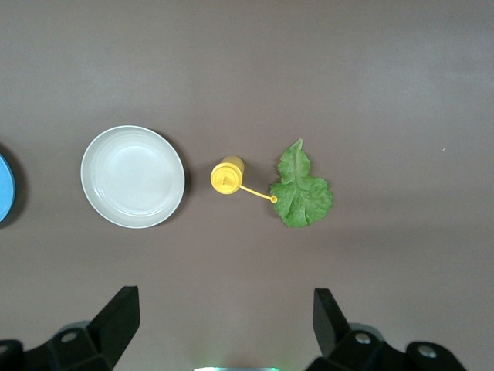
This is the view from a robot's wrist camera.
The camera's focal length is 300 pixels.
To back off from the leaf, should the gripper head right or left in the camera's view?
Left.

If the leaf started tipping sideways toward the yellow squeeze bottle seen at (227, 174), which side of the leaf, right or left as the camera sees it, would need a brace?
Left.

